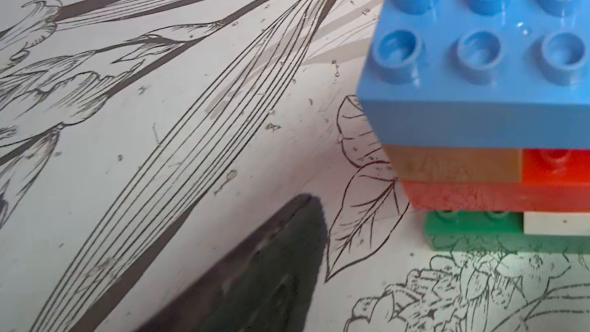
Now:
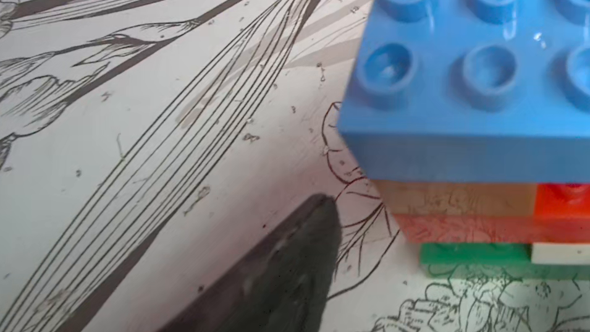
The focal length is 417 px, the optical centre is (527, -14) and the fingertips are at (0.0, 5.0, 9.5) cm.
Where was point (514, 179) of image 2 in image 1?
[502, 145]
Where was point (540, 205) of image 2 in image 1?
[528, 173]
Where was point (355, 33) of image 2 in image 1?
[366, 32]
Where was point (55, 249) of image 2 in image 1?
[103, 222]
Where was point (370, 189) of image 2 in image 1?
[381, 172]
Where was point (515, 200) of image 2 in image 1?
[505, 165]
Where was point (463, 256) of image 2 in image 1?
[463, 228]
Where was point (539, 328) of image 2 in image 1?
[531, 295]
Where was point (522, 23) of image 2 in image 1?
[509, 15]
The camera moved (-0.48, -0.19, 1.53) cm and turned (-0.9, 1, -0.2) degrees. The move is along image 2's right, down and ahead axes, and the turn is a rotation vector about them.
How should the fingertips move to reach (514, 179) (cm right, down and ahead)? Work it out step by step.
Same point in image 1: (502, 145)
Lens distortion: small
Without the rotation = (502, 145) rotated by (0.9, -1, 0.2) degrees = (494, 138)
Shift in y = 138 - 179 = -41 px
Pixels from centre = 138 - (-14) = 152 px
Depth = (focal length * move down - pixels from centre * move ahead) / shift = (417 * (-0.19) - 152 * 1.53) / (-41) = (-79.23 - 232.56) / (-41) = -311.79 / (-41) = 7.6 cm
Right of the camera: about -0.2 cm
Down from the camera: about 3.3 cm
From the fingertips = (right, down, depth) - fingertips = (-0.2, 3.3, 7.6) - (0.0, 5.0, 9.5) = (-0.2, -1.7, -1.9) cm
If I closed now, would that point be between the fingertips? no
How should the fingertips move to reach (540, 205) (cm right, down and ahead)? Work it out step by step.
Same point in image 1: (528, 173)
Lens distortion: small
Without the rotation = (528, 173) rotated by (0.9, -1, 0.2) degrees = (520, 165)
Shift in y = 165 - 205 = -40 px
Pixels from centre = 165 - (-14) = 179 px
Depth = (focal length * move down - pixels from centre * move ahead) / shift = (417 * (-0.19) - 179 * 1.53) / (-40) = (-79.23 - 273.87) / (-40) = -353.1 / (-40) = 8.8 cm
Right of the camera: about 0.3 cm
Down from the camera: about 4.4 cm
From the fingertips = (right, down, depth) - fingertips = (0.3, 4.4, 8.8) - (0.0, 5.0, 9.5) = (0.3, -0.6, -0.7) cm
If I closed now, would that point be between the fingertips? yes
